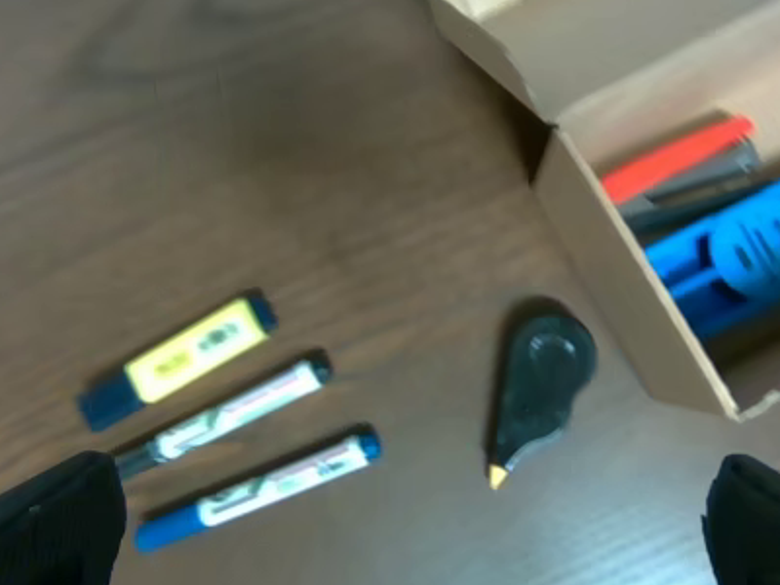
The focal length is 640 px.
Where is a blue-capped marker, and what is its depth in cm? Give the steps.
Location: (258, 484)
Opposite edges: (136, 545), (378, 442)
Size in pixels = √((378 - 136)² + (545 - 442)²) = 263 px
True size ≈ 14.1 cm
Distance from the camera = focal length × true size / size in pixels = 640 × 14.1 / 263 = 34.3 cm
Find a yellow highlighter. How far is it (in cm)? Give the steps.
Location: (180, 361)
Opposite edges: (83, 414), (269, 307)
Size in pixels = √((269 - 83)² + (414 - 307)²) = 215 px
True size ≈ 11.6 cm
Distance from the camera = focal length × true size / size in pixels = 640 × 11.6 / 215 = 34.5 cm
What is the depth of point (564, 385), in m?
0.33
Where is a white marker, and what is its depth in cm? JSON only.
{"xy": [219, 418], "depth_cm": 34.0}
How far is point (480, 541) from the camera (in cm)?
33.3
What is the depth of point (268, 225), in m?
0.37
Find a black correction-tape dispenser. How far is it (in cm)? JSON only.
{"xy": [541, 371], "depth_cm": 33.0}
